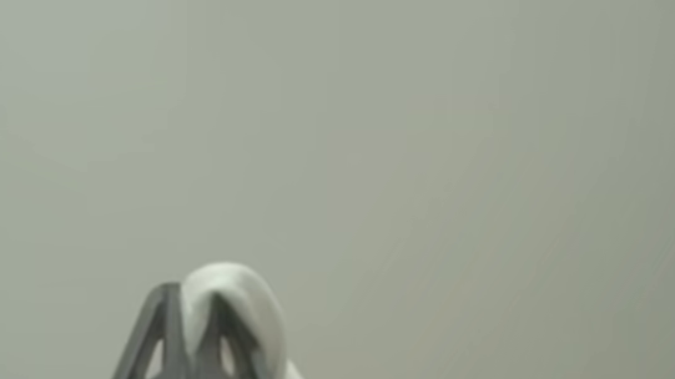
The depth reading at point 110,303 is 40.9 centimeters.
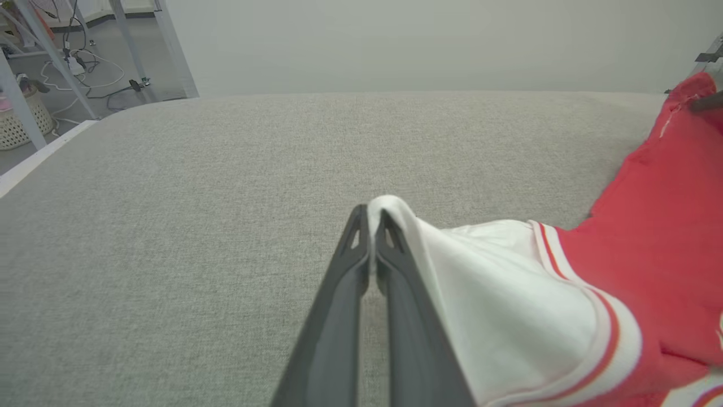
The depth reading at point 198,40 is 54.7 centimeters.
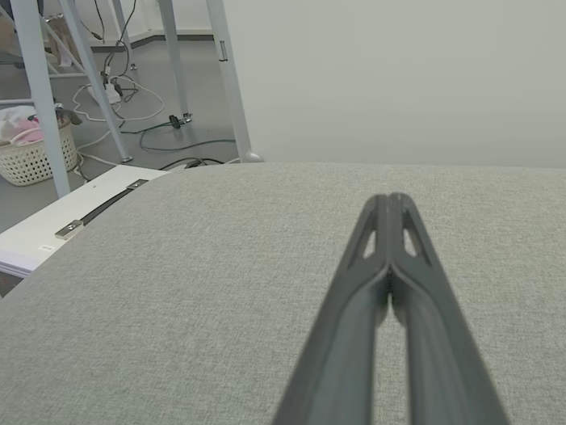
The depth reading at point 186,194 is 47.6 centimeters.
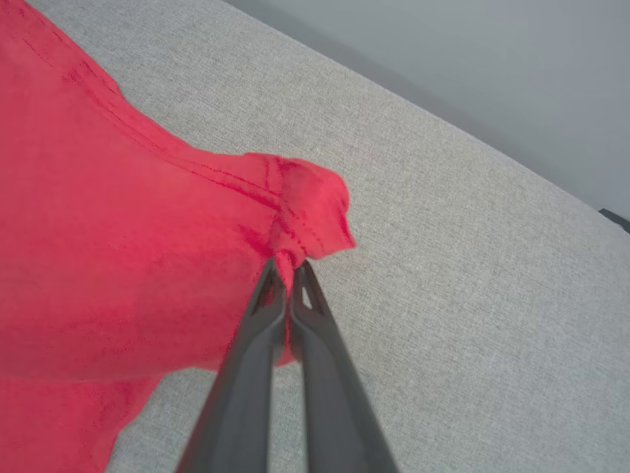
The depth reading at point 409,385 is 20.8 centimeters.
